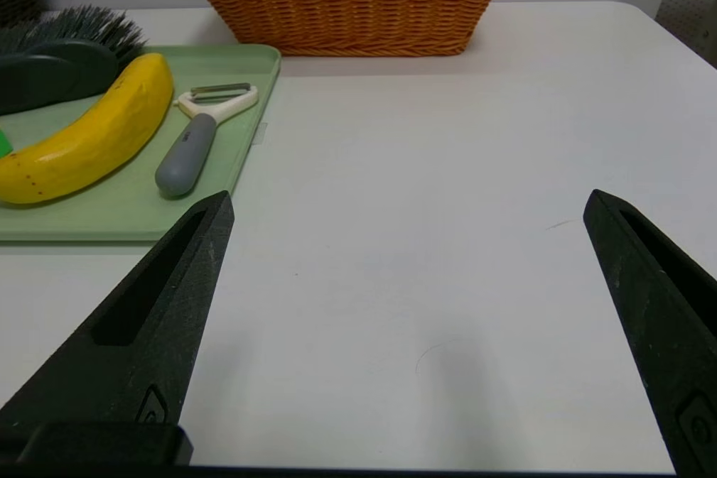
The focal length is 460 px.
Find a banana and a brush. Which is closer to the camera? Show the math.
Banana: pixel (62, 164), depth ≈ 27.6 cm
Brush: pixel (46, 61), depth ≈ 36.5 cm
Compare the depths: 27.6 < 36.5
Answer: banana
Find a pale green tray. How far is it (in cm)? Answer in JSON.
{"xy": [119, 212], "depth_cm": 28.0}
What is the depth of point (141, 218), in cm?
27.6
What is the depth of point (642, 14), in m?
0.525
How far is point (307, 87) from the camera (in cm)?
40.2
